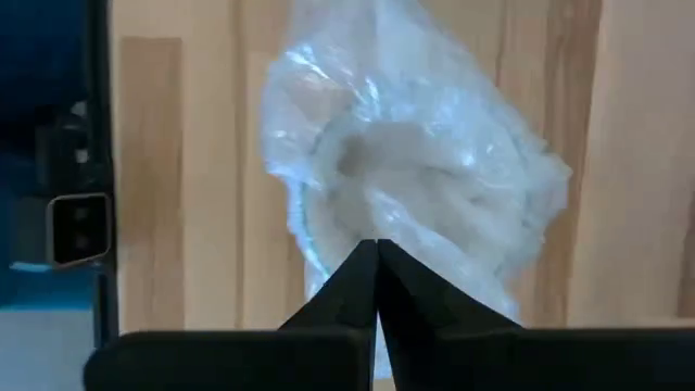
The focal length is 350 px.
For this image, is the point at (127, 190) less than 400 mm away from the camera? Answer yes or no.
yes
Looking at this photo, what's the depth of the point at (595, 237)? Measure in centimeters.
Somewhere near 23.2 cm.
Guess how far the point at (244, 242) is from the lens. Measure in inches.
It's about 9.6 in away.
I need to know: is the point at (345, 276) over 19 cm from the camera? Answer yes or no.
no
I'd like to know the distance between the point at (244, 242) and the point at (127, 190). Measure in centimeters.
About 9.1 cm apart.
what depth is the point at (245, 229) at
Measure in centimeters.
I'd estimate 24.4 cm.
